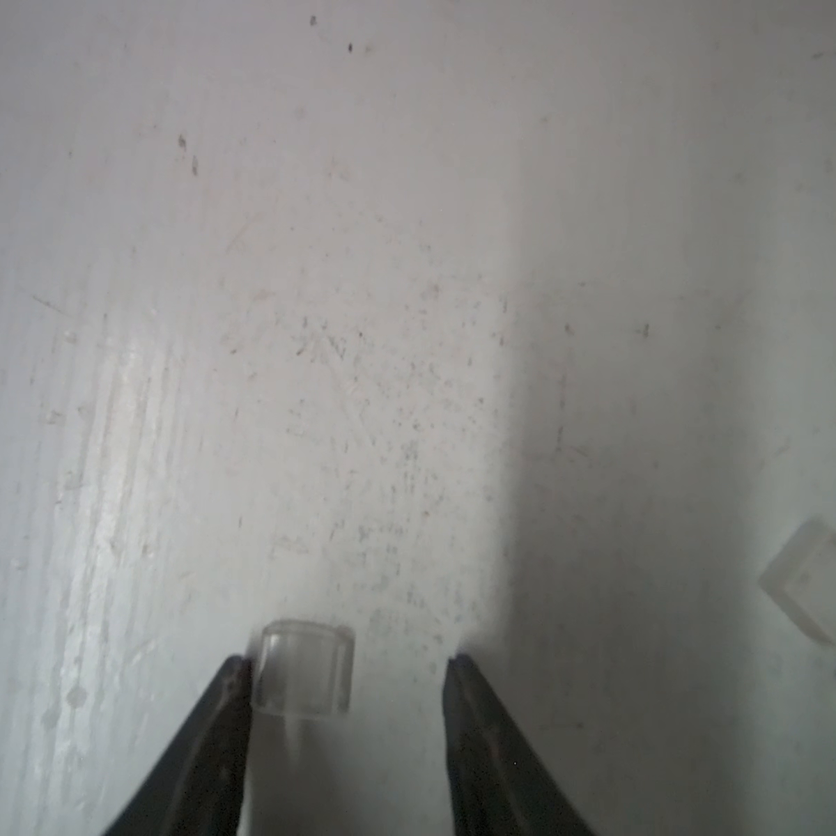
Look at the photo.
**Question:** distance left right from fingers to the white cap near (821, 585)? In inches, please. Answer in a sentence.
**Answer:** For the fingers to line up with the white cap near (821, 585), the hand should shift 4.2 in right.

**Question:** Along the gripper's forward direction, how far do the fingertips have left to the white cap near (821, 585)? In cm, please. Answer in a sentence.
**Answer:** To be level with the white cap near (821, 585), the gripper must still advance 1.7 cm.

